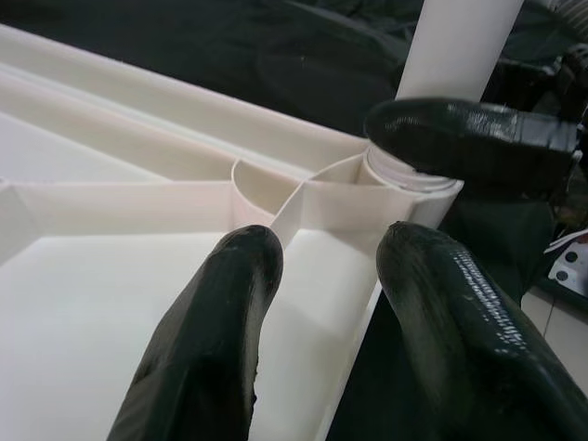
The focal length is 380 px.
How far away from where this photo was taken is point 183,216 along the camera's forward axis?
0.633ft

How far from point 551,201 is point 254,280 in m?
0.133

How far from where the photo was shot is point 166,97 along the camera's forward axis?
0.749ft

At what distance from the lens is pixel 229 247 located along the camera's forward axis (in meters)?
0.080

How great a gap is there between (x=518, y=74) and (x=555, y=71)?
1.5 cm

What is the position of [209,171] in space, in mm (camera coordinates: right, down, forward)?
(-49, -29, 220)

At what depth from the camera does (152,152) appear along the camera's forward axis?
228 mm

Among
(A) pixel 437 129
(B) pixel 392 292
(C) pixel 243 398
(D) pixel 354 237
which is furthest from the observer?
(D) pixel 354 237

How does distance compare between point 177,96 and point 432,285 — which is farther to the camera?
point 177,96

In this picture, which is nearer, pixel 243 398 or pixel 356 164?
pixel 243 398

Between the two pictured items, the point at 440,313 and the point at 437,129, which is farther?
the point at 437,129

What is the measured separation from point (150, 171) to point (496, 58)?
0.193 meters

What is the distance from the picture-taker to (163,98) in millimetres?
229

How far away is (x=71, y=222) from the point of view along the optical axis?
189mm

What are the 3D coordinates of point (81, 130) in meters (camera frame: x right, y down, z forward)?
(-0.136, -0.058, 0.241)

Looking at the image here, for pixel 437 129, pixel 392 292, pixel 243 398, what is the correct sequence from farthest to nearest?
pixel 437 129 → pixel 392 292 → pixel 243 398

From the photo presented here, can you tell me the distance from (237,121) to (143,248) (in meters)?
0.089

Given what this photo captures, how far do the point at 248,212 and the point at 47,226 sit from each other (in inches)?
4.00

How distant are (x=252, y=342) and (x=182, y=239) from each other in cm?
13.8

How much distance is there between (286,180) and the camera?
0.671ft

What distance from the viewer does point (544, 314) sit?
2.786 feet

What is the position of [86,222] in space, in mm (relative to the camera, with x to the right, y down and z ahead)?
(-104, 1, 189)

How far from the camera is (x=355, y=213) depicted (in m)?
0.197
